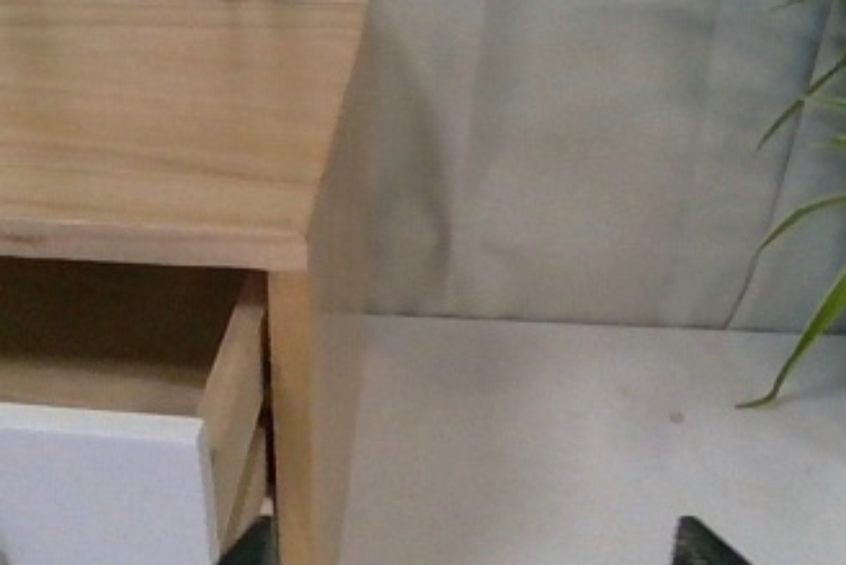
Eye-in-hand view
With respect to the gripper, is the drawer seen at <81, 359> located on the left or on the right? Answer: left
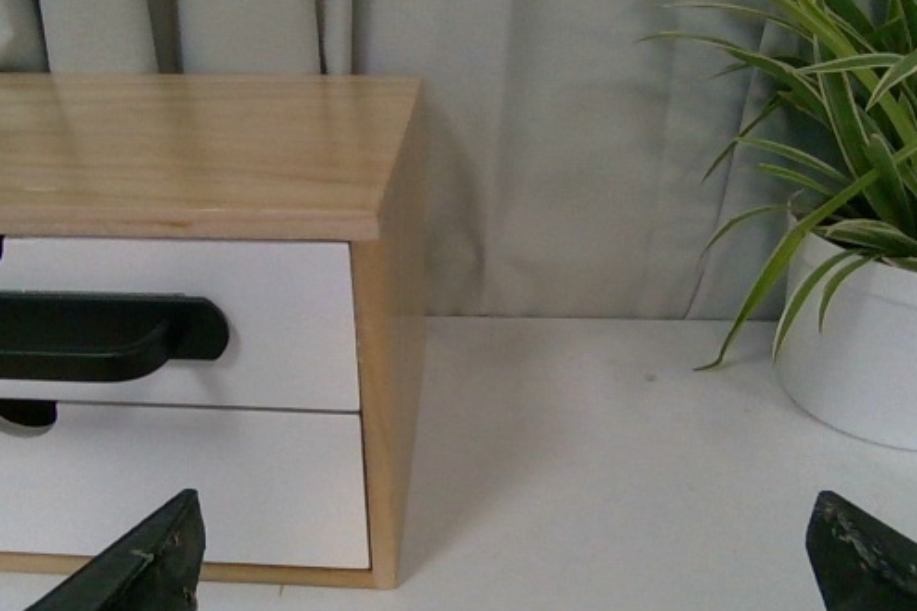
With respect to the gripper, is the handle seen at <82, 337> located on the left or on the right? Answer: left
